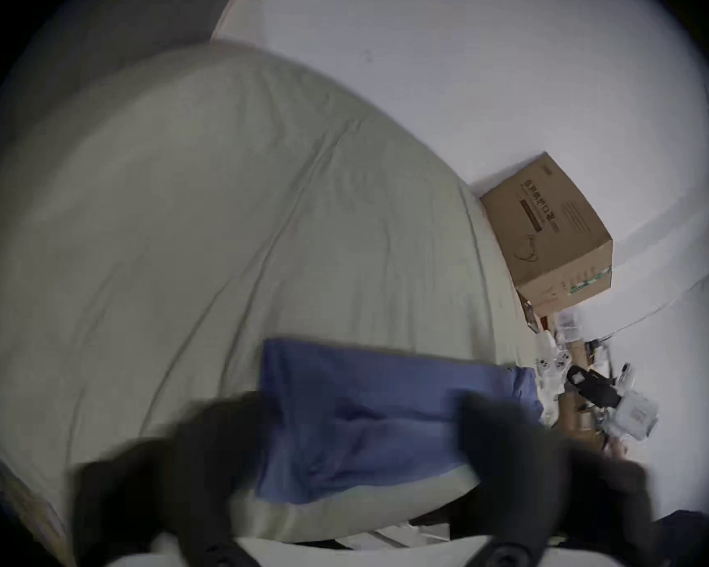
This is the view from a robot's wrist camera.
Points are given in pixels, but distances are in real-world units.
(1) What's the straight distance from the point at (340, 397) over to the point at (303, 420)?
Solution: approximately 4 cm
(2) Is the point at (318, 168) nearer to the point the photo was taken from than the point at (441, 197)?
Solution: yes
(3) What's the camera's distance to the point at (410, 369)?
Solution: approximately 26 cm
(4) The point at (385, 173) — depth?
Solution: approximately 47 cm
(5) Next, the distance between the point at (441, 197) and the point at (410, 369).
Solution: approximately 56 cm
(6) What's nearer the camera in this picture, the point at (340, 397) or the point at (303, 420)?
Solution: the point at (303, 420)
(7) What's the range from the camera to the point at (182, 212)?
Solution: approximately 18 cm
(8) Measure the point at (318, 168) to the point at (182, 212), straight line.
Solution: approximately 22 cm
